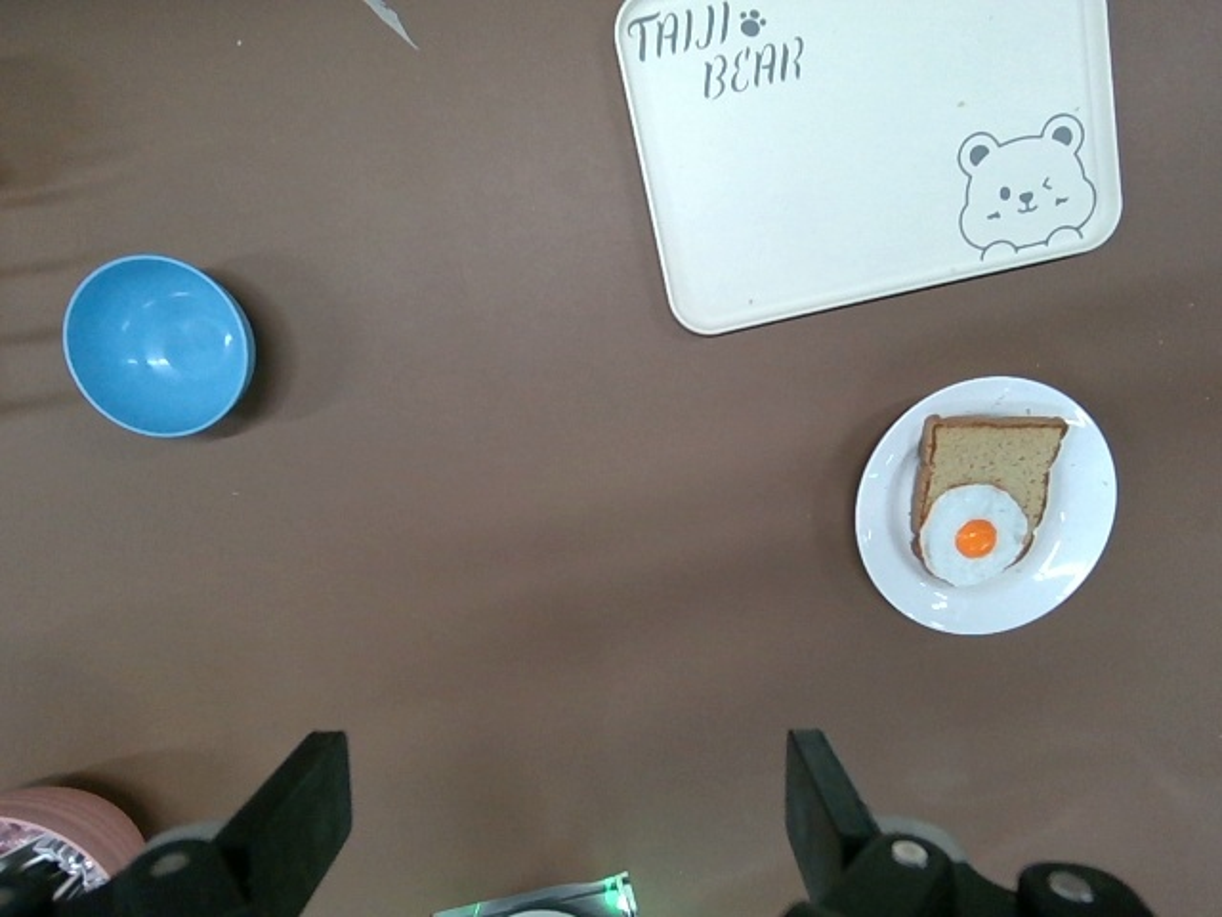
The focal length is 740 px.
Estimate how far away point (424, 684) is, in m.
0.661
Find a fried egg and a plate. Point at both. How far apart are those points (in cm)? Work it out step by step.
Fried egg: at (974, 533), depth ≈ 61.6 cm
Plate: at (1072, 535), depth ≈ 62.5 cm
Difference across the image ≈ 8.8 cm
Depth difference = 62.5 − 61.6 = 0.9 cm
Distance = √(difference across the image² + depth difference²) = √(8.8² + 0.9²) = 8.8 cm
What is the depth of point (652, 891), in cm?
70.8
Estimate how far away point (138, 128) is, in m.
0.567
